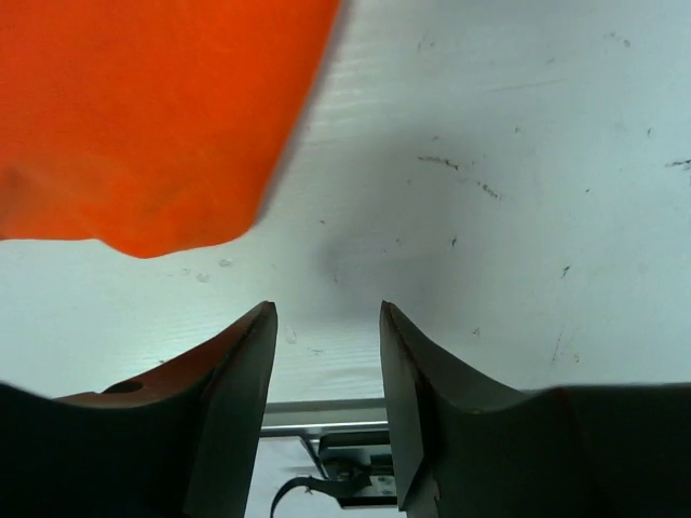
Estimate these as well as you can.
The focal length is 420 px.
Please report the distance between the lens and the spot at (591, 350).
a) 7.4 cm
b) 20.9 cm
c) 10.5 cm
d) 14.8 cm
b) 20.9 cm
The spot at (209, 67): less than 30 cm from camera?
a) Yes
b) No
a) Yes
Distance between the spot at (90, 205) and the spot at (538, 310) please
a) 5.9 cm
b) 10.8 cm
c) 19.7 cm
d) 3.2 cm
c) 19.7 cm
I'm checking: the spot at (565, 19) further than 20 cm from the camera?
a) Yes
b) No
b) No
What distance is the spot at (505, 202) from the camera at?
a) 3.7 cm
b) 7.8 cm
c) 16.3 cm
c) 16.3 cm
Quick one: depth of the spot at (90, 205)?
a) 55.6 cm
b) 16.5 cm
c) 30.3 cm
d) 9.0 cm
b) 16.5 cm
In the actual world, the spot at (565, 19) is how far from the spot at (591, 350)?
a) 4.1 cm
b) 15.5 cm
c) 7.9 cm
b) 15.5 cm
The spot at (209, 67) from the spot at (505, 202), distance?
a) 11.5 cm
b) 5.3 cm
a) 11.5 cm
